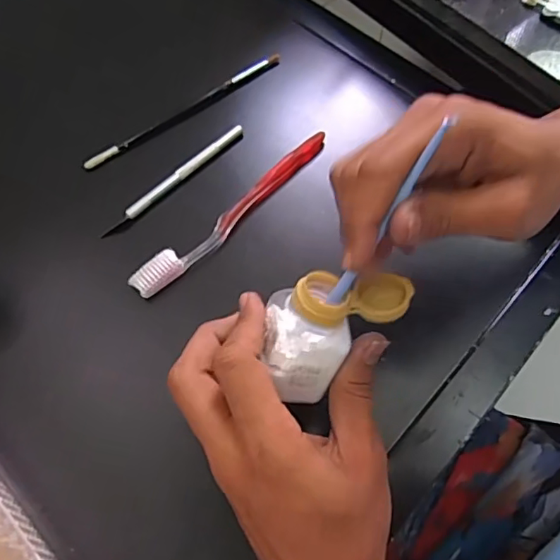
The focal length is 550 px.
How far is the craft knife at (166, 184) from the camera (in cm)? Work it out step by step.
Edges: (102, 236), (242, 128)
Real size across the view: about 13.9 cm
Size in the image = sqrt((242 - 102)^2 + (236 - 128)^2) = 177 px
Distance from the camera = focal length * real size / size in the image = 550 * 13.9 / 177 = 43.2 cm
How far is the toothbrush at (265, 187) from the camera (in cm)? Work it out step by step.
Edges: (134, 290), (323, 145)
Real size across the view: about 18.2 cm
Size in the image = sqrt((323 - 134)^2 + (290 - 145)^2) = 238 px
Distance from the camera = focal length * real size / size in the image = 550 * 18.2 / 238 = 42.1 cm
